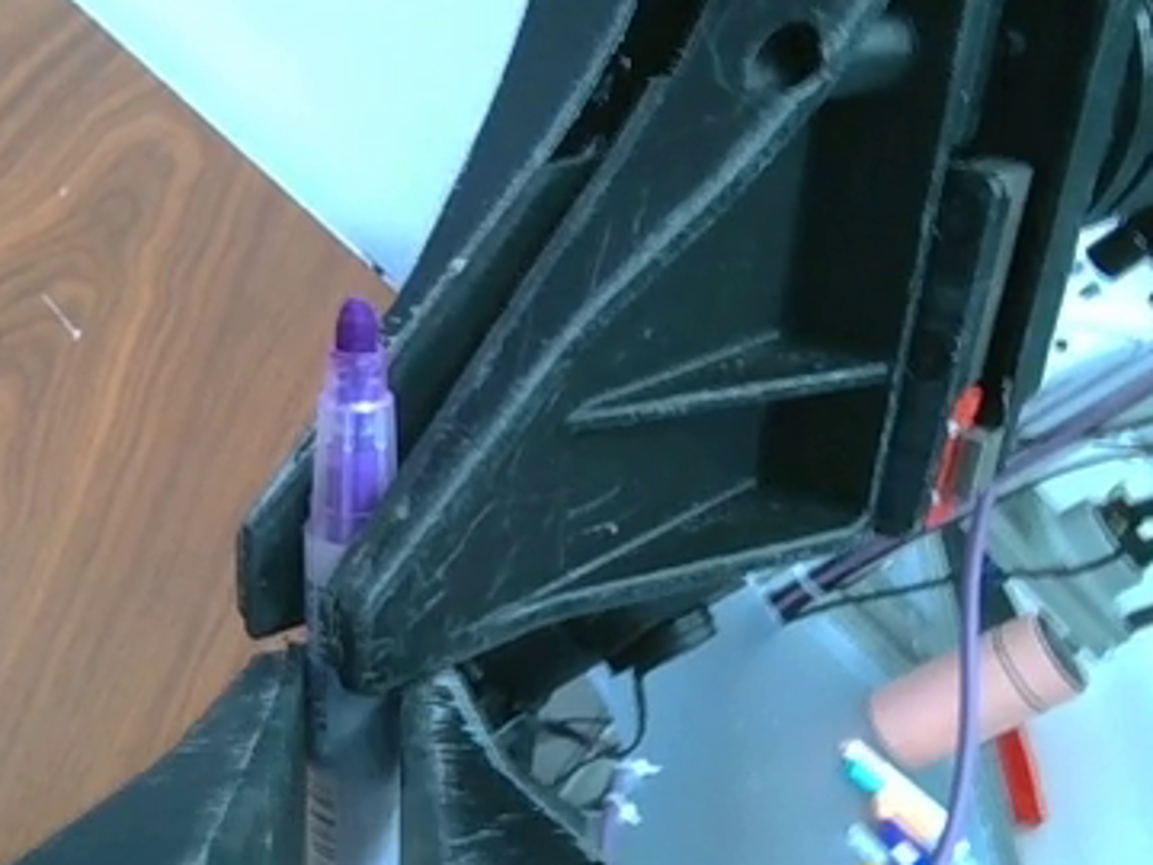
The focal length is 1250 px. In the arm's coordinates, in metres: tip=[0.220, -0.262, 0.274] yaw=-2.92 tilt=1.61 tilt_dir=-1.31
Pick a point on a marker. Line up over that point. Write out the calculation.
Marker: at (353, 751)
Going straight down, the gripper lands at: (351, 681)
Error right in the picture ≈ -0.002 m
Error up in the picture ≈ -0.012 m
Picture right, in the arm's axes = (cos(yaw), sin(yaw)) = (cos(-2.92), sin(-2.92)) = (-0.976, -0.220)
Picture up, in the arm's axes = (-sin(yaw), cos(yaw)) = (0.220, -0.976)
Move = error right · picture right + error up · picture up = -0.002 · (-0.976, -0.220) + (-0.012) · (0.220, -0.976) = (-0.001, 0.012) m
Goal = tip + move = (0.220, -0.262) + (-0.001, 0.012) = (0.219, -0.250) m
Distance to move = √((-0.001)² + 0.012²) = 0.012 m
Lined up to begin with (within 0.02 m)? 0.012 < 0.02, so yes
